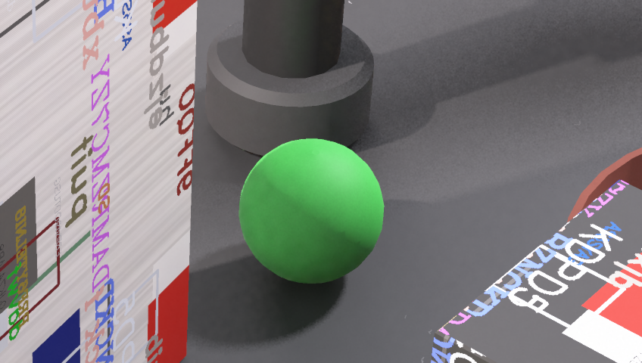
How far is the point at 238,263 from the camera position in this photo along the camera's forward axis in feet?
2.78

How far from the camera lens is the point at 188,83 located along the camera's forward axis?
72.2 cm

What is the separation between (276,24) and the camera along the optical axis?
0.88 metres

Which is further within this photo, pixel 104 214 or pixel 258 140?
pixel 258 140

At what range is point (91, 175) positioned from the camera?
26.89 inches

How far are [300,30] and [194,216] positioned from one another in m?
0.09

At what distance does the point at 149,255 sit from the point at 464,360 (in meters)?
0.19

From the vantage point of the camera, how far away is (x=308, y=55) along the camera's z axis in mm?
887

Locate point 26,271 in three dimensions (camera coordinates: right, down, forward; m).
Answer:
(-0.092, 0.028, 0.666)

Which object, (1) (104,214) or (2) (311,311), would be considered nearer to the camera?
(1) (104,214)

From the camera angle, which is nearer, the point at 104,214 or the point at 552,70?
the point at 104,214

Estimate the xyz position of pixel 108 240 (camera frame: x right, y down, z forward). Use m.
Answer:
(-0.071, 0.020, 0.710)

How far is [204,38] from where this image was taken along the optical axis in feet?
3.20

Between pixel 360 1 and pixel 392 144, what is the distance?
116mm

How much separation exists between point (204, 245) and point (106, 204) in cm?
16.0

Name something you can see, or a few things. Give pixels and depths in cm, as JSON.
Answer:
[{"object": "ball", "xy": [311, 211], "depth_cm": 80.4}]

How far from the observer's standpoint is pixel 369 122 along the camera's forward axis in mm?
931

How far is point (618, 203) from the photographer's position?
64.1 cm
